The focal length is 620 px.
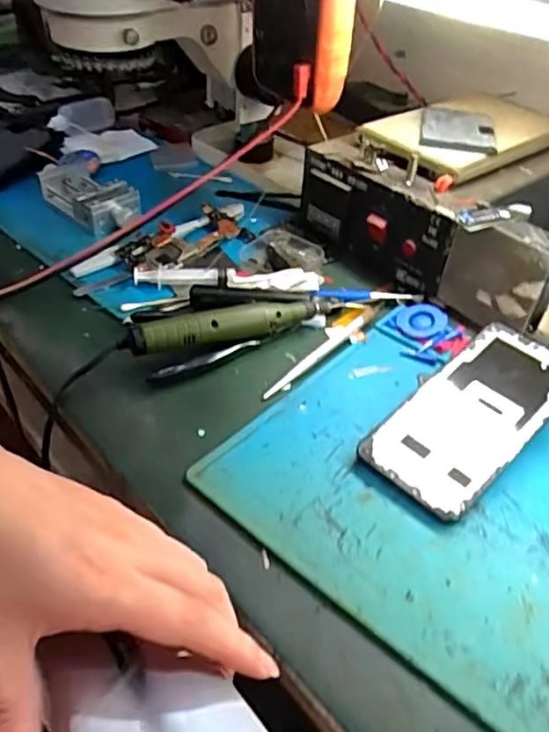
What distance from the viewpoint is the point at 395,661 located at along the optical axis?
0.299 meters

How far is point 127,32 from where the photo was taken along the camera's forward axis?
0.484 metres

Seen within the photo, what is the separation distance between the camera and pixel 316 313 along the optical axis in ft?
1.630

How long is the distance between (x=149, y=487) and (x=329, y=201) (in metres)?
0.310

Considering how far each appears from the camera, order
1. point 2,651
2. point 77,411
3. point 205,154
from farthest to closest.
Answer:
point 205,154, point 77,411, point 2,651

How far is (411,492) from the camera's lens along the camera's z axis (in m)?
0.369

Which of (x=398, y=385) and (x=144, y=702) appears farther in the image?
(x=398, y=385)

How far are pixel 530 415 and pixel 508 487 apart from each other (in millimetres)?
53

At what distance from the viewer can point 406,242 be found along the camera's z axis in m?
0.503

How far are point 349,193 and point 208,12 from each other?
0.201m

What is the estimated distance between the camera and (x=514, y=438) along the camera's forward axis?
0.389 metres

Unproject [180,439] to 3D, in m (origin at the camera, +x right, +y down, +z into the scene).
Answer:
(-0.061, 0.048, 0.400)

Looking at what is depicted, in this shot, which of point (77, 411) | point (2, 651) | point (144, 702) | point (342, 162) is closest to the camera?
point (2, 651)

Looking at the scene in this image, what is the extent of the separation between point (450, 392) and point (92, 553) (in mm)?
259

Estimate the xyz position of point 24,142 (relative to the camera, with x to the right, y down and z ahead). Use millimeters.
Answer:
(-289, -258, 703)

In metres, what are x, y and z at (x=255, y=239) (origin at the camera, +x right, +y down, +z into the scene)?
(-0.017, -0.116, 0.563)

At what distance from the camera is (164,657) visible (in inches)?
11.12

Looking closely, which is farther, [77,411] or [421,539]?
[77,411]

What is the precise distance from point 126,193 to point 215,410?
0.271 m

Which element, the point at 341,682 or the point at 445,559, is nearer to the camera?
the point at 341,682

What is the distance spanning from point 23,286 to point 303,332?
0.231 meters

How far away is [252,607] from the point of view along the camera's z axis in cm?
32.4

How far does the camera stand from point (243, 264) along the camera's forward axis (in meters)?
0.541
